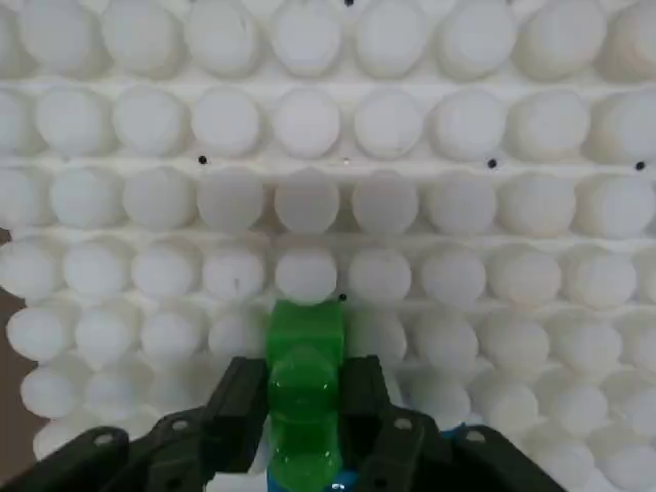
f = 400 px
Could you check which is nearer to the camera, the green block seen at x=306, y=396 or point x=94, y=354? the green block seen at x=306, y=396
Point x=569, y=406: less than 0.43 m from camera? yes
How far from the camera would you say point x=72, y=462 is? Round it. 0.08 m
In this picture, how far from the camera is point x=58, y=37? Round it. 0.15 m
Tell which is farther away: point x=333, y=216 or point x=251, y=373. point x=333, y=216
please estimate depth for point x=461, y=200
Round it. 0.16 m
